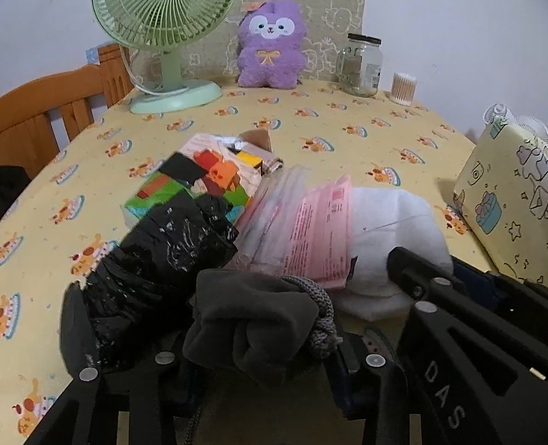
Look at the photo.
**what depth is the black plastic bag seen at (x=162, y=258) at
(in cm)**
The depth is 9.9 cm.

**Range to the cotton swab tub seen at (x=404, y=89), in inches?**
19.3 in from the camera.

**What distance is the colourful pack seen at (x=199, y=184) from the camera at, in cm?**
I'd say 14.3 cm.

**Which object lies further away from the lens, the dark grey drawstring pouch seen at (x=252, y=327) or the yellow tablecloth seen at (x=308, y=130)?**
My answer is the yellow tablecloth.

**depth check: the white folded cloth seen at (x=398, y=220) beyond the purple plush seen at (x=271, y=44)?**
no

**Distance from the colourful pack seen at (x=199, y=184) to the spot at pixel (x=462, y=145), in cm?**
44.5 cm

